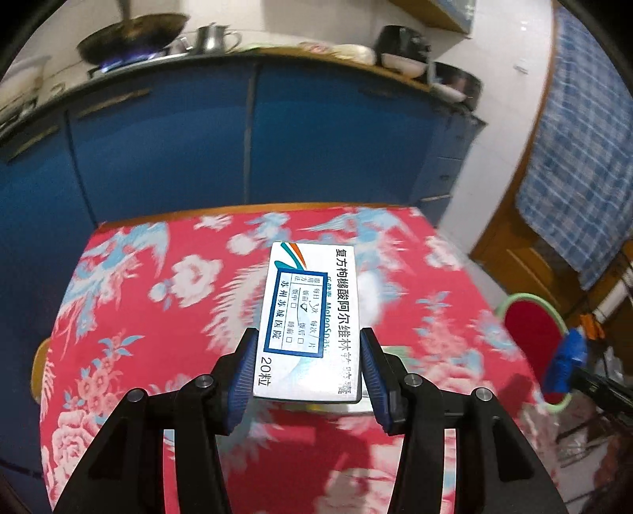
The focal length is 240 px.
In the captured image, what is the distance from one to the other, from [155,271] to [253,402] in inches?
7.34

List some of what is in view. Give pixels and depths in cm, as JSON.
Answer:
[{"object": "red floral table", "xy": [119, 316], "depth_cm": 19.5}, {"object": "white medicine box", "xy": [311, 316], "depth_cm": 11.7}]

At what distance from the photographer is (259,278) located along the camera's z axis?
259 millimetres

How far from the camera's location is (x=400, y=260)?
1.014 feet

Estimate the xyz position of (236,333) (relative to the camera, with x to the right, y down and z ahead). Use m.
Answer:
(-0.069, 0.057, 0.211)

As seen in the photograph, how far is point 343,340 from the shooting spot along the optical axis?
4.42 inches

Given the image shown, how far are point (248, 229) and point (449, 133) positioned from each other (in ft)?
3.369

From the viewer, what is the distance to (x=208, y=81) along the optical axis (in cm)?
32.7

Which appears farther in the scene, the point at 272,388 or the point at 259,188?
the point at 259,188

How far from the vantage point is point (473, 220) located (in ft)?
3.945

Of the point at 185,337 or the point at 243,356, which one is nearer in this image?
the point at 243,356

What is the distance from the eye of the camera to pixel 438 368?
0.674 feet

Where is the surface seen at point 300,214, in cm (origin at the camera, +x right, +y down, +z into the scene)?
(-1.7, -8.2, 35.1)

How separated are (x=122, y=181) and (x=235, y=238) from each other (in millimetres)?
319

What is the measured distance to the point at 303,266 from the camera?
0.435ft

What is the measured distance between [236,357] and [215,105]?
1.581 ft

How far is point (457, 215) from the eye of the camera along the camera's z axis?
1.279 meters

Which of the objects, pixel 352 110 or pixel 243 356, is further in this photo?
pixel 352 110
